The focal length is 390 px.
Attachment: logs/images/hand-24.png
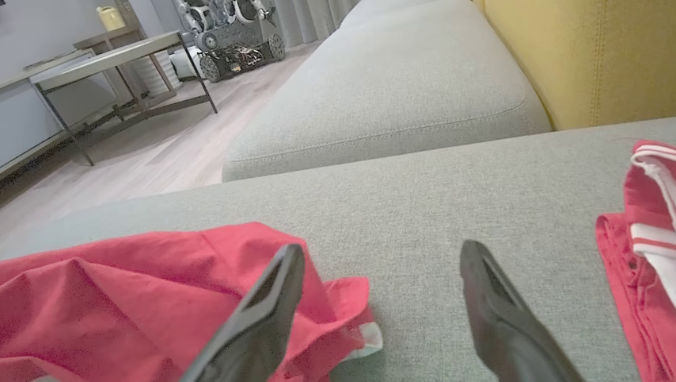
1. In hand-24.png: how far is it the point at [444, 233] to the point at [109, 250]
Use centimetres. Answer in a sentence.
The point at [109, 250] lies at a distance from the point at [444, 233] of about 20.7 centimeters.
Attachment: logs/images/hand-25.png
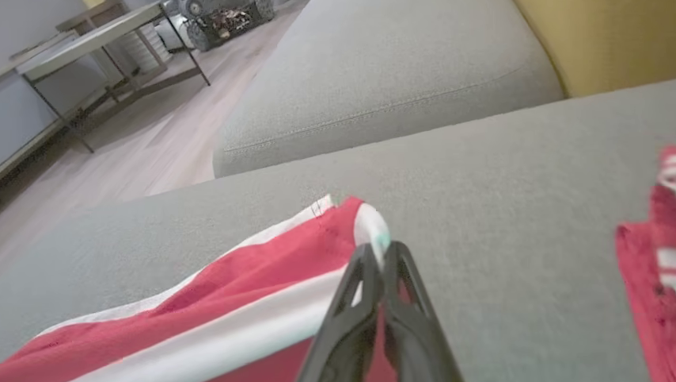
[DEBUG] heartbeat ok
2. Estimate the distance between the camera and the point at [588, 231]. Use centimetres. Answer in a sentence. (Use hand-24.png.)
Relative to the camera, the point at [588, 231] sits at a depth of 23.9 centimeters.
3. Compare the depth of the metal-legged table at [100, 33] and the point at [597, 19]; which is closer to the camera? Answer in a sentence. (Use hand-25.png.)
The nearer to the camera, of the metal-legged table at [100, 33] and the point at [597, 19], is the point at [597, 19].
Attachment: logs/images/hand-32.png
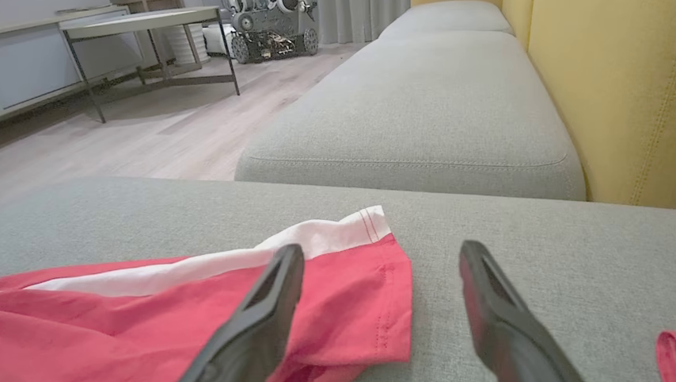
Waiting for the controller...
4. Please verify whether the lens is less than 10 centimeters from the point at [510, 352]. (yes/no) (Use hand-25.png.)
no
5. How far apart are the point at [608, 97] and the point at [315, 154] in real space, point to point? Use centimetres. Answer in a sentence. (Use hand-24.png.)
As the crow flies, the point at [608, 97] to the point at [315, 154] is 42.1 centimeters.
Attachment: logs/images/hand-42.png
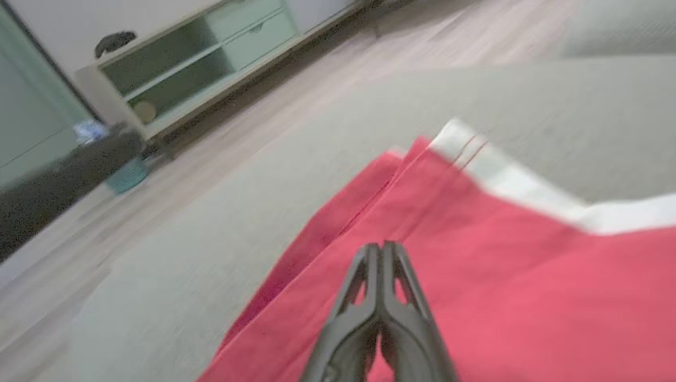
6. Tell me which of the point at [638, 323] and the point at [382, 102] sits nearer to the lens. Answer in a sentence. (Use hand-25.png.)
Looking at the point at [638, 323] and the point at [382, 102], what sits nearer the lens is the point at [638, 323].
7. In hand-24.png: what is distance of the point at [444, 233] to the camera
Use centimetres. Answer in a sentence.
The camera is separated from the point at [444, 233] by 27.9 centimeters.
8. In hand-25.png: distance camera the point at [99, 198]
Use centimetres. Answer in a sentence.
The point at [99, 198] lies at roughly 166.8 centimeters from the camera.
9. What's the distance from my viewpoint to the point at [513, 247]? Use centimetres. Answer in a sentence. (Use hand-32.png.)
The distance between the lens and the point at [513, 247] is 29.4 centimeters.
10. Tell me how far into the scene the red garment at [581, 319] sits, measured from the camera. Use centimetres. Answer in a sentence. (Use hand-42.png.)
The z-distance from the camera to the red garment at [581, 319] is 10.7 centimeters.
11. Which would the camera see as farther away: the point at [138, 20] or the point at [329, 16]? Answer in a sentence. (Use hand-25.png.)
Of the point at [138, 20] and the point at [329, 16], the one farther from the camera is the point at [138, 20].
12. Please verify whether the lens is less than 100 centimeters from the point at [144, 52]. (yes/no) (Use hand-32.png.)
no
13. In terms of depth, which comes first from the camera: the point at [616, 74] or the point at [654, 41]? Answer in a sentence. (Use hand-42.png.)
The point at [616, 74] and the point at [654, 41] differ in depth, and the closer of them is the point at [616, 74].
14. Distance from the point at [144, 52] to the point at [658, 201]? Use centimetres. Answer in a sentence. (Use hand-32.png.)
The distance separating the point at [658, 201] and the point at [144, 52] is roughly 308.7 centimeters.
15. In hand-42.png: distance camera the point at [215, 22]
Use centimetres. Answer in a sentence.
The camera is separated from the point at [215, 22] by 203.4 centimeters.
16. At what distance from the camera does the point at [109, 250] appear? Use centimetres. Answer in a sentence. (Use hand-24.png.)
From the lens, the point at [109, 250] is about 20.4 centimeters away.
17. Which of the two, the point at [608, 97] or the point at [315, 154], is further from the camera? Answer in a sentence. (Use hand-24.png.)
For the point at [608, 97] versus the point at [315, 154], the deeper object is the point at [315, 154].
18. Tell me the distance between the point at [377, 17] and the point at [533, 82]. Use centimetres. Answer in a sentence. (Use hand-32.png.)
distance from the point at [377, 17] to the point at [533, 82] is roughly 307.6 centimeters
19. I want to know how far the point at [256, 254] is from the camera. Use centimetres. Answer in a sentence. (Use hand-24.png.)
In camera coordinates, the point at [256, 254] has a depth of 19.8 centimeters.
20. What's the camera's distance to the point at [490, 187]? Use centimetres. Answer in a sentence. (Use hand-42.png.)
The z-distance from the camera to the point at [490, 187] is 15.6 centimeters.
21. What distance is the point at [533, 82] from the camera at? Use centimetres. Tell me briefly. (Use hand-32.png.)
The scene depth at the point at [533, 82] is 81.7 centimeters.
